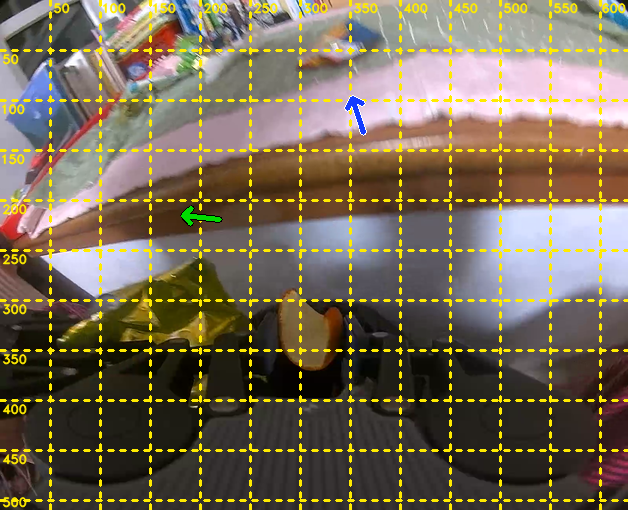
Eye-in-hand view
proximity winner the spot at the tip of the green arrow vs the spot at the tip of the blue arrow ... The spot at the tip of the blue arrow.
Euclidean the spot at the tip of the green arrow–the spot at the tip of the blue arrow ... 15.7 cm.
